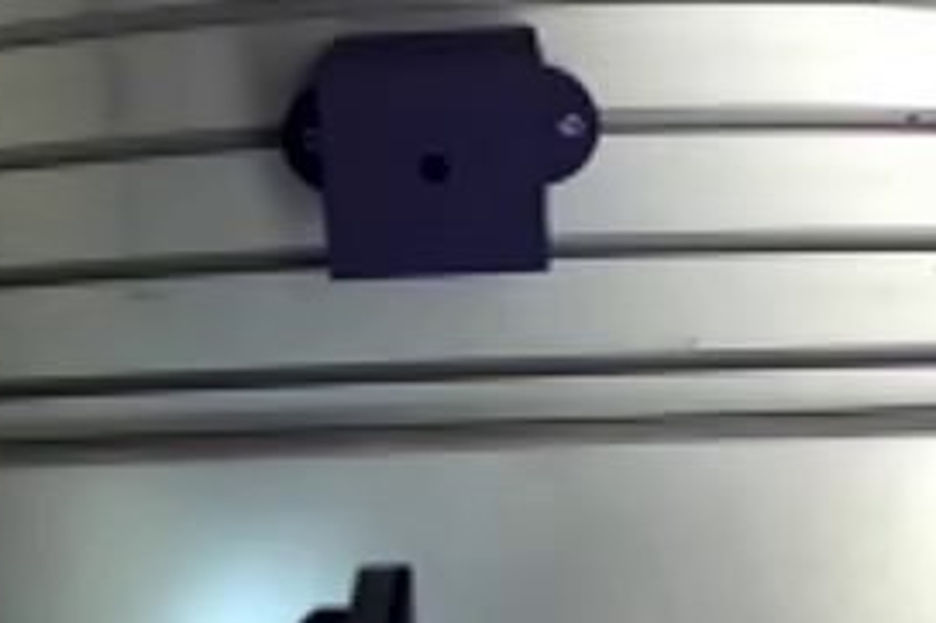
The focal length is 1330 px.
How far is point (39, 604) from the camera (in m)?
0.567
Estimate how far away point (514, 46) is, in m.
0.439
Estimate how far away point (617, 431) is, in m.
0.539
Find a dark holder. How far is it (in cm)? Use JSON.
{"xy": [438, 129], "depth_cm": 42.3}
